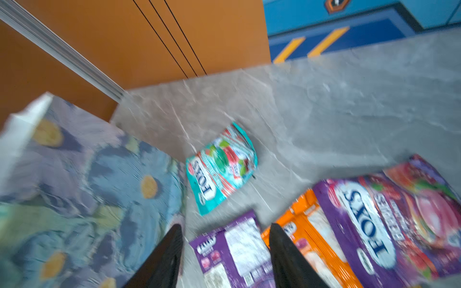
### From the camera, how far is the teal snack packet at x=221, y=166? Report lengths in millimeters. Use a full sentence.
The teal snack packet at x=221, y=166 appears at a camera distance of 342 mm.

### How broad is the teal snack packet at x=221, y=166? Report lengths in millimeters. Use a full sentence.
The width across the teal snack packet at x=221, y=166 works out to 161 mm.

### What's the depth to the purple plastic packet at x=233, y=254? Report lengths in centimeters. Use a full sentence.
From the viewpoint of this photo, the purple plastic packet at x=233, y=254 is 27.0 cm away.

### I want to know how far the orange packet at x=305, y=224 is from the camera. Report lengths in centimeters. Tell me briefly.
The orange packet at x=305, y=224 sits 24.7 cm from the camera.

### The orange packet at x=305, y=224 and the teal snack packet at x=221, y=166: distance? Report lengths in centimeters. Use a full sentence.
The Euclidean distance from the orange packet at x=305, y=224 to the teal snack packet at x=221, y=166 measures 17.4 cm.

